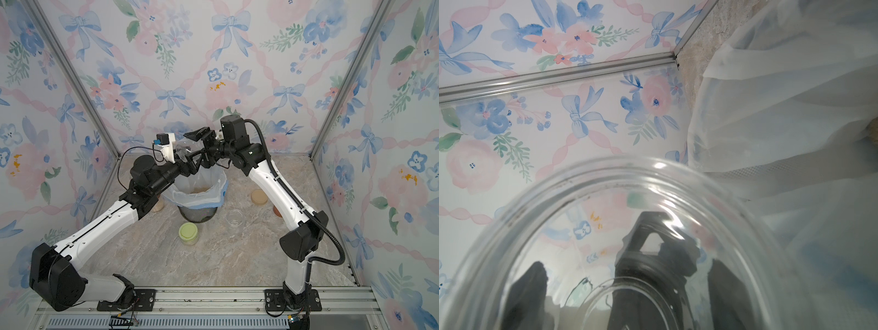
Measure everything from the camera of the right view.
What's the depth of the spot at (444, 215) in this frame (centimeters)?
About 43.1 cm.

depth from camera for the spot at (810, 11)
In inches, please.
Around 5.2 in.

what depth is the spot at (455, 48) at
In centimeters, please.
Around 35.5 cm.

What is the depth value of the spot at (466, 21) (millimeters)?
That's 318 mm.

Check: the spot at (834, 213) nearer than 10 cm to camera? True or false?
false

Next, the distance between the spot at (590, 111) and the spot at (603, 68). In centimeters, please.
Just about 14.6 cm.

